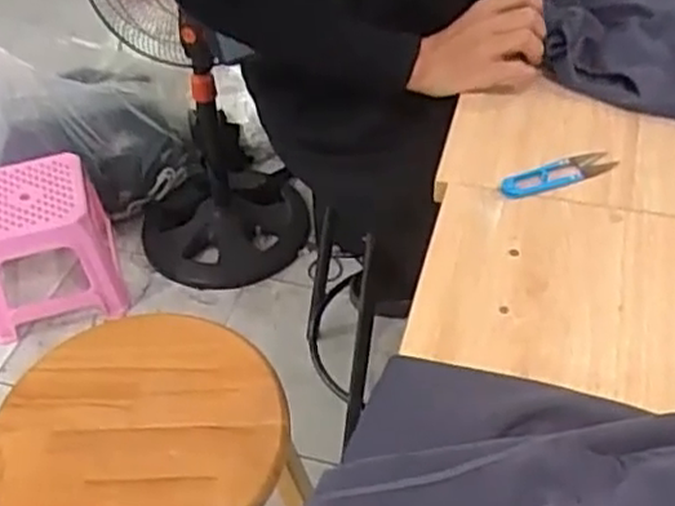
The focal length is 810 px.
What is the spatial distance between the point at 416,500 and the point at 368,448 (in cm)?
4.6

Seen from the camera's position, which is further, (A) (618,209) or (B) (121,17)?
(B) (121,17)

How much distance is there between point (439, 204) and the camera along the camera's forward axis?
77.0 cm

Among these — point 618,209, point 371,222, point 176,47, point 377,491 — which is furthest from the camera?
point 176,47

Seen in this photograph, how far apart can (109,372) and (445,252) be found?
366 mm

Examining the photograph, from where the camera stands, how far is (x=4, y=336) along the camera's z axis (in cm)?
158.5

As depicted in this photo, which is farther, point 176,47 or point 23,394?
point 176,47

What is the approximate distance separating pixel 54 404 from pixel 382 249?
0.642 metres

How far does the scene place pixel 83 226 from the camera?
147.5cm

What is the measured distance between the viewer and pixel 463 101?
2.799 feet

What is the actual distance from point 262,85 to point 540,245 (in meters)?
0.431

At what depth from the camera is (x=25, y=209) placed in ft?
4.966

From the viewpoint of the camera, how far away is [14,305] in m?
1.581

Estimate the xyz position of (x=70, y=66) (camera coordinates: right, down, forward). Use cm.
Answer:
(-62.8, -43.9, 188.1)

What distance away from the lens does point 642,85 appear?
84.1cm

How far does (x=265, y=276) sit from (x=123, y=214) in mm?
351

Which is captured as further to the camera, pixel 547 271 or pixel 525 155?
pixel 525 155

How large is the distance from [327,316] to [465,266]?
0.944 m

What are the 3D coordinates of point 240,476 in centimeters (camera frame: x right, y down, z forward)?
(-8.7, 20.1, 73.3)

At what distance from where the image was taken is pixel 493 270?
677 mm

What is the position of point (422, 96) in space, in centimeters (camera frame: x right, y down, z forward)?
(9.3, -17.1, 88.7)

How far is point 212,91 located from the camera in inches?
61.76

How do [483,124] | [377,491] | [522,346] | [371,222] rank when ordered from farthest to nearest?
[371,222] > [483,124] > [522,346] > [377,491]
